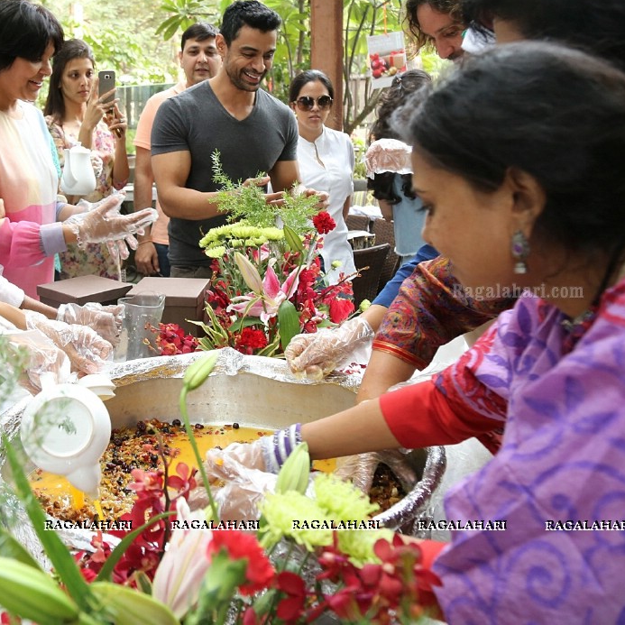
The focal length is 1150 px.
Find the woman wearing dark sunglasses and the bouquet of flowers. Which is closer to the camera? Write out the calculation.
Woman wearing dark sunglasses: at (324, 158), depth ≈ 367.2 cm
Bouquet of flowers: at (265, 276), depth ≈ 209.5 cm
Depths: 209.5 < 367.2
Closer to the camera: bouquet of flowers
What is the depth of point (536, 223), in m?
1.230
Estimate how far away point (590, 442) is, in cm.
115.4
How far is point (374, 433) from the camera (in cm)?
151.3
